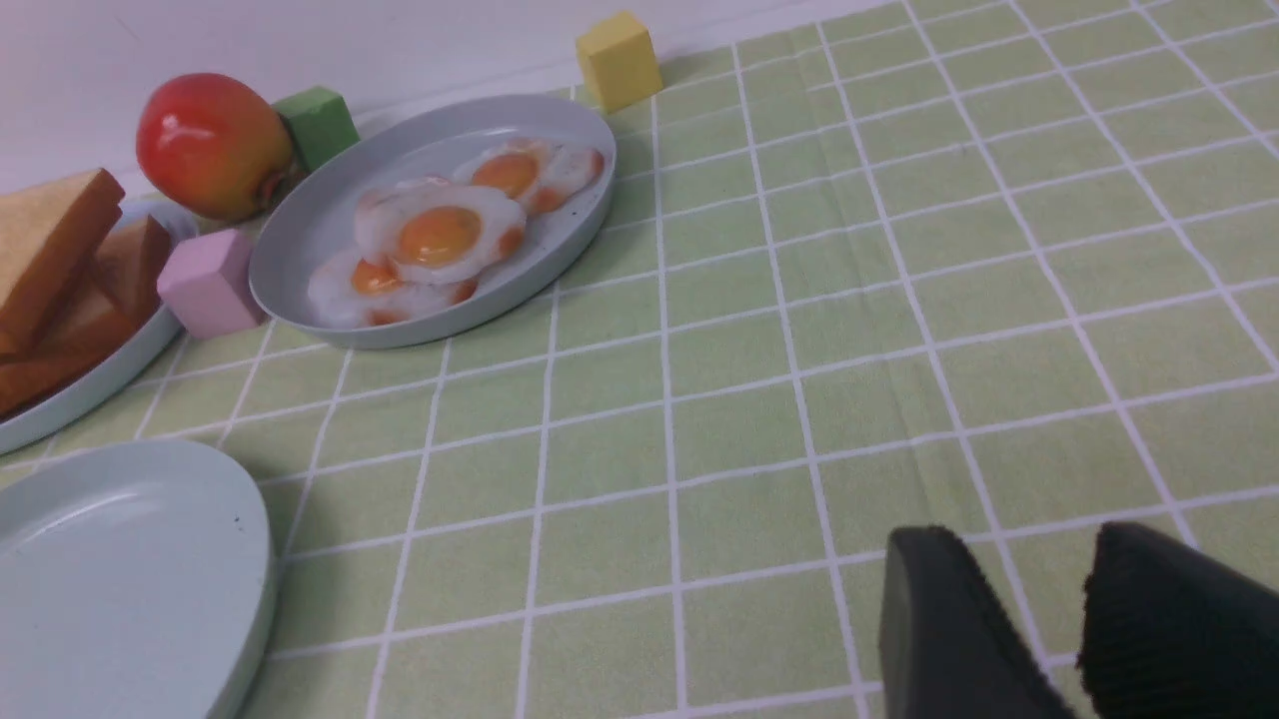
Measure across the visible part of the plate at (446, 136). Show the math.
Physical size ≈ 18.4 cm
Opposite edges: (263, 306), (615, 142)
Size in pixels = √((615 − 263)² + (306 − 142)²) = 388 px
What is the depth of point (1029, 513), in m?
0.267
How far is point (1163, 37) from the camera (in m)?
0.416
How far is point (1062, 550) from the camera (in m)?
0.257
